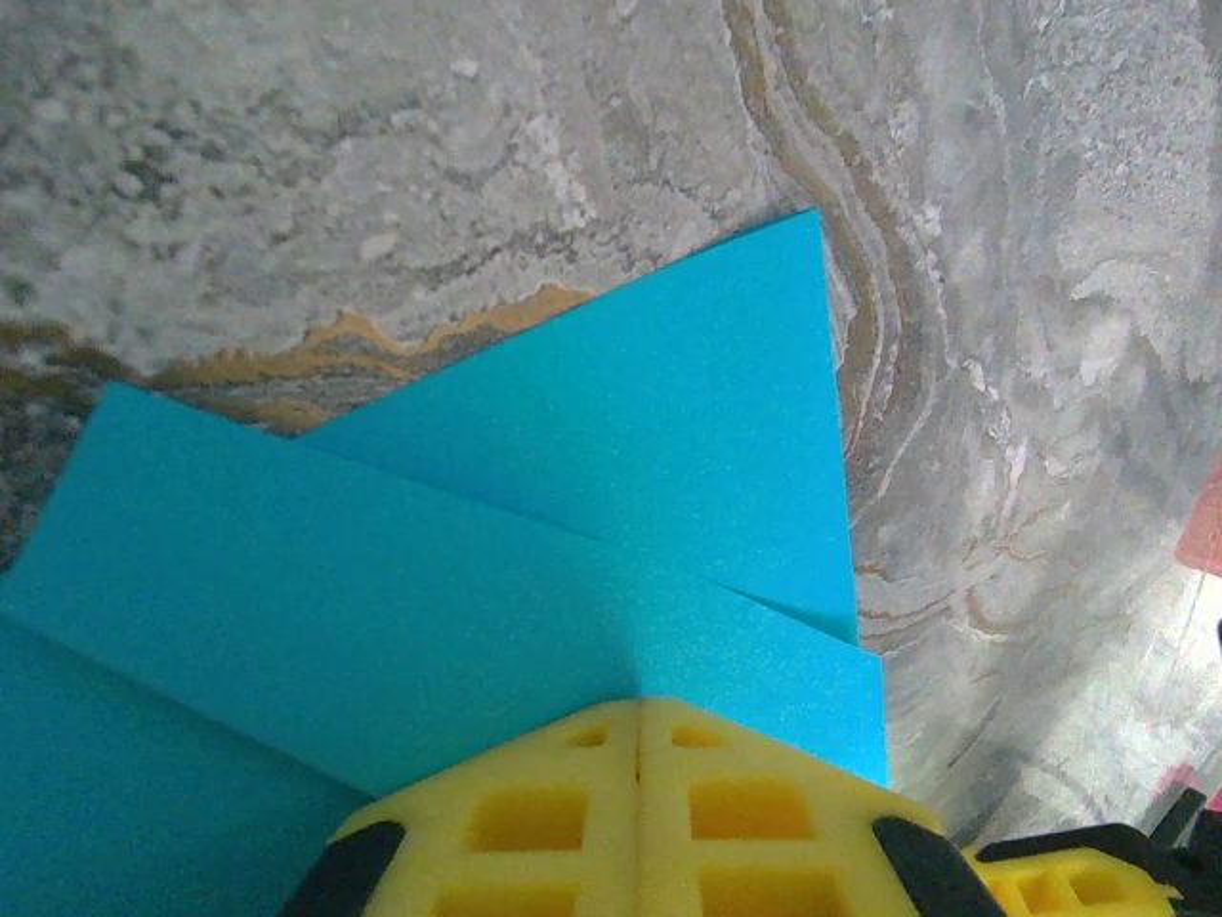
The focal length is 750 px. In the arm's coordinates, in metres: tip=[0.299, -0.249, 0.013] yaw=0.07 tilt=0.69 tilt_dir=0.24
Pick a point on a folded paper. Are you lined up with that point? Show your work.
Folded paper: at (575, 497)
Spot straight below the gripper: (624, 736)
Gap right in the image: about -0.009 m
Gap up in the image: about 0.036 m
Image right, in the arm's axes = (cos(yaw), sin(yaw)) = (cos(0.07), sin(0.07)) = (0.998, 0.070)
Image up, in the arm's axes = (-sin(yaw), cos(yaw)) = (-0.070, 0.998)
Move = gap right * image right + gap up * image up = -0.009 * (0.998, 0.070) + 0.036 * (-0.070, 0.998) = (-0.012, 0.035) m
Target = tip + move = (0.299, -0.249) + (-0.012, 0.035) = (0.287, -0.214) m
Distance to move = sqrt((-0.012)^2 + 0.035^2) = 0.037 m
Lined up (within 0.02 m)? 0.037 >= 0.02, so no
